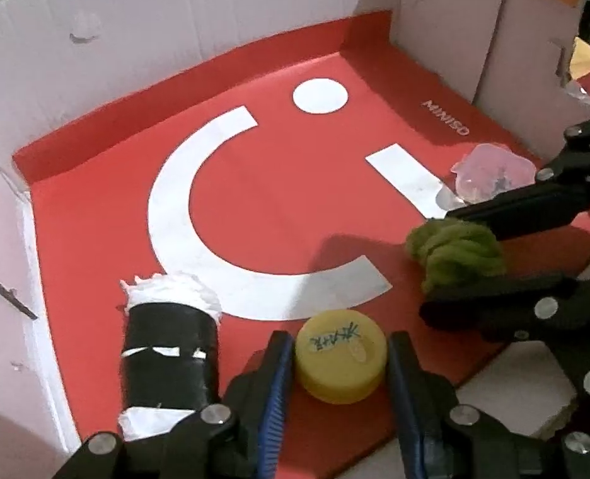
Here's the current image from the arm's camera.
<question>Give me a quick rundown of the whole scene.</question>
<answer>A red surface with a big white curved marking, a white dot and a white bar sits between pale cardboard-like walls. A yellow round cap with blue scribbles is between black jaws at the bottom, with a black-and-white cylinder to its left. On the right, another set of black jaws is around a fuzzy green lump, with a translucent pinkish piece just behind it.</answer>
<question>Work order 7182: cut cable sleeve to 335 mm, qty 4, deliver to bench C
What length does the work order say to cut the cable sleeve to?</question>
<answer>The sleeve should be cut to 335 mm.</answer>
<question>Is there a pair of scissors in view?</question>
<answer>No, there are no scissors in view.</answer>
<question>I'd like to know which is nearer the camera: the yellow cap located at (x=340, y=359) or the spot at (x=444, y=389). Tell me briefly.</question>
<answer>The spot at (x=444, y=389), I think.</answer>
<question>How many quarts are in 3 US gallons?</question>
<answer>There are 12 quarts in 3 US gallons.</answer>
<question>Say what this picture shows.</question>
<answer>Black gripper jaws are reaching into a red-floored box with white markings and a few small objects in it.</answer>
